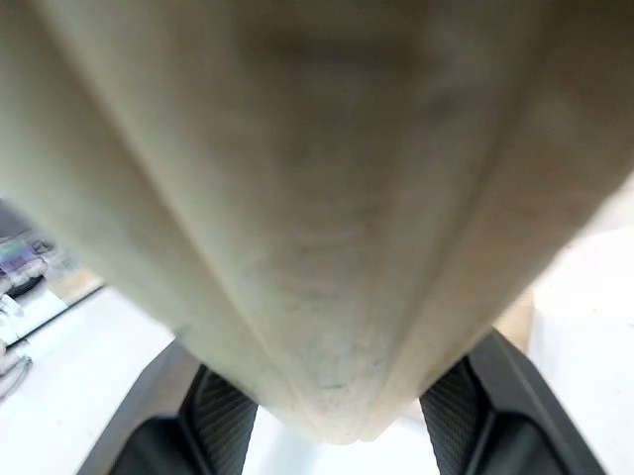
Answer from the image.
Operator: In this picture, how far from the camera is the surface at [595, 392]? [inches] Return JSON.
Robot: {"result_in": 8.5}
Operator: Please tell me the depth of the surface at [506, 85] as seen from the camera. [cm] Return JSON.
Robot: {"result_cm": 4.7}
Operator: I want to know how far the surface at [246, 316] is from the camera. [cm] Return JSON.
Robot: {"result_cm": 5.7}
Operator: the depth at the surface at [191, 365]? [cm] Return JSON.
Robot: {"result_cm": 6.2}
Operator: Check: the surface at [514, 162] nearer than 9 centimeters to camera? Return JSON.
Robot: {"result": true}
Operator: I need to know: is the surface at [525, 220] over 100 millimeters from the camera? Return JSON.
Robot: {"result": false}
